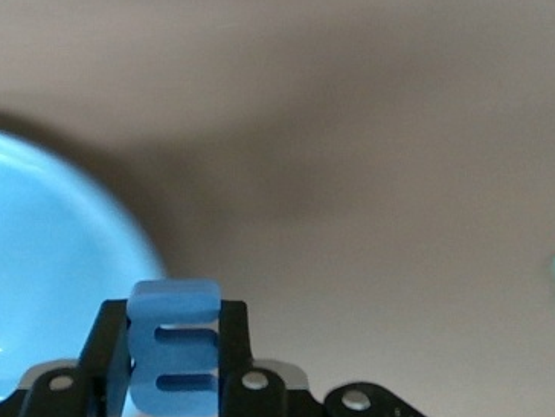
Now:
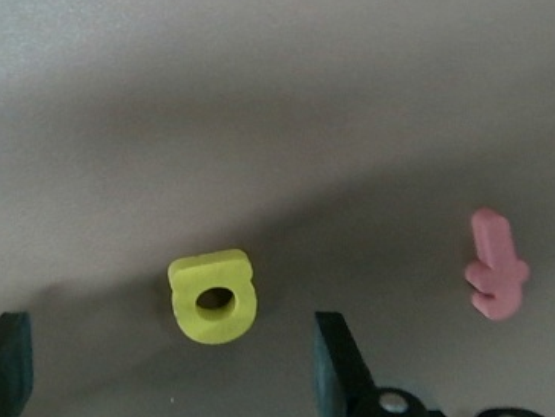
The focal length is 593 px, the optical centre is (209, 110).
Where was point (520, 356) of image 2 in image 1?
out of view
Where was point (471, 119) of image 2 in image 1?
out of view
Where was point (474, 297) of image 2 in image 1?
out of view
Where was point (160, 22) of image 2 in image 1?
out of view
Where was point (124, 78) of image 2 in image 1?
out of view
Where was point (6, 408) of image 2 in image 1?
on the gripper
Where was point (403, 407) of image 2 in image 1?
on the gripper
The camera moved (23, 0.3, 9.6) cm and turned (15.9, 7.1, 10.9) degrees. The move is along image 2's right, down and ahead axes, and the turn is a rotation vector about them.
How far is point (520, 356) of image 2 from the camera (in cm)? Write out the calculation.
Same point in image 1: out of view, so can't triangulate
Depth by eye ≈ 19.6 cm
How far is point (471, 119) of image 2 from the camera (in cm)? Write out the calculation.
Same point in image 1: out of view, so can't triangulate
Depth by eye ≈ 18.4 cm
